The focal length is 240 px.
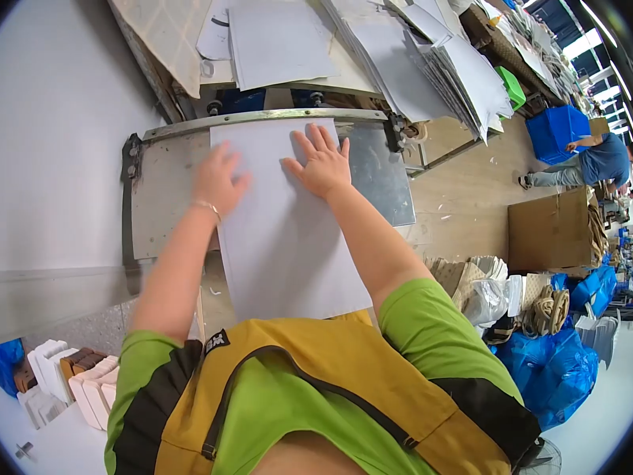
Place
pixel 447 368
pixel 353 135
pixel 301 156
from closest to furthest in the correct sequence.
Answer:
1. pixel 447 368
2. pixel 301 156
3. pixel 353 135

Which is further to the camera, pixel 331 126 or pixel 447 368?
pixel 331 126

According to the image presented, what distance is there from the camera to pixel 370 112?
51.1cm

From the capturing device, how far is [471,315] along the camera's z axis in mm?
1041

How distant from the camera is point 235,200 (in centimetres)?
41.1

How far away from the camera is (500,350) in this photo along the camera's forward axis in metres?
1.182

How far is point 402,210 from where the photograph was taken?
510 mm

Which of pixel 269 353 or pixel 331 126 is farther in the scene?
pixel 331 126

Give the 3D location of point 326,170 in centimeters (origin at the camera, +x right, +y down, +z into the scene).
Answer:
(1.9, -12.2, 43.7)

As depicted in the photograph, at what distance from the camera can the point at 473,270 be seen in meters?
1.126

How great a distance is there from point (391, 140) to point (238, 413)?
0.571m

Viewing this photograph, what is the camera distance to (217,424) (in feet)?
0.507

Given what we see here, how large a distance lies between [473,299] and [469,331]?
3.731 feet

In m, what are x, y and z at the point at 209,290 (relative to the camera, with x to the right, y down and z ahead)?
(-0.531, 0.265, 1.108)

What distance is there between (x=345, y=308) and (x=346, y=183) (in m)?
0.233

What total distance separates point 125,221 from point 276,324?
0.430 metres

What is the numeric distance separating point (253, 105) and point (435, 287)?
108.6 centimetres

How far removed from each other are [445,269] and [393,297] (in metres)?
1.229

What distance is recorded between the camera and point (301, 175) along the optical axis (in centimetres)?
44.6

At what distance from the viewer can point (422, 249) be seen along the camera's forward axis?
141.5cm

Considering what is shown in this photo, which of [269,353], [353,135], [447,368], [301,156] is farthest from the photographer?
[353,135]

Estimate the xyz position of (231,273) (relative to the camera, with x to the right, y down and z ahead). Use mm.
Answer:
(-157, 68, 428)
